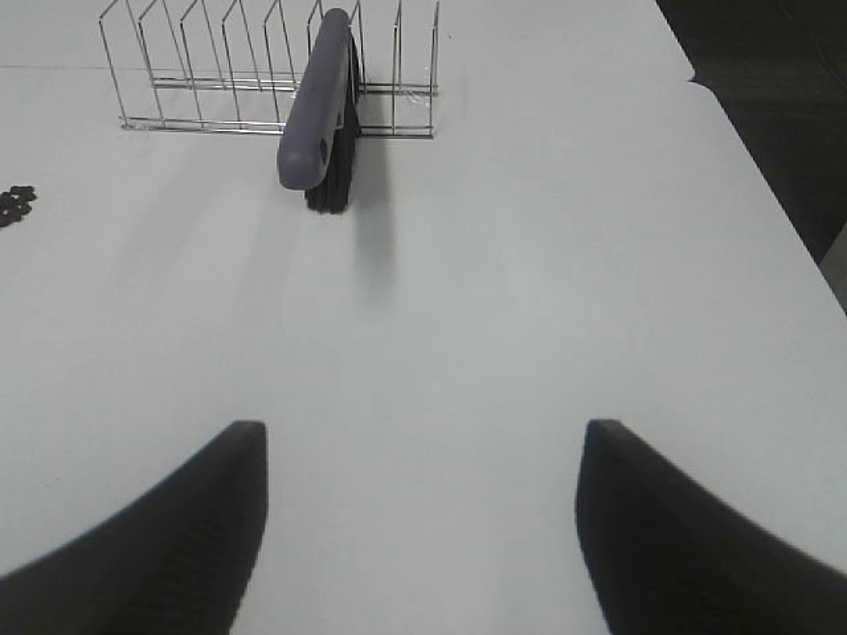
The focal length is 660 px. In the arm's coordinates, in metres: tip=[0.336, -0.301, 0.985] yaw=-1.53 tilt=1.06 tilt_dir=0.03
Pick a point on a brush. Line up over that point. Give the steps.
Brush: at (320, 107)
Spot straight below the gripper: below the image
Offset right in the image ≈ -0.058 m
Offset up in the image ≈ 0.318 m
Image right, in the arm's axes = (cos(yaw), sin(yaw)) = (cos(-1.53), sin(-1.53)) = (0.041, -0.999)
Image up, in the arm's axes = (-sin(yaw), cos(yaw)) = (0.999, 0.041)
Move = offset right · image right + offset up · image up = -0.058 · (0.041, -0.999) + 0.318 · (0.999, 0.041) = (0.315, 0.071) m
Target = tip + move = (0.336, -0.301) + (0.315, 0.071) = (0.651, -0.230) m
Length of the move = √(0.315² + 0.071²) = 0.323 m
Lined up before moving (within 0.02 m)? 0.323 ≥ 0.02, so no
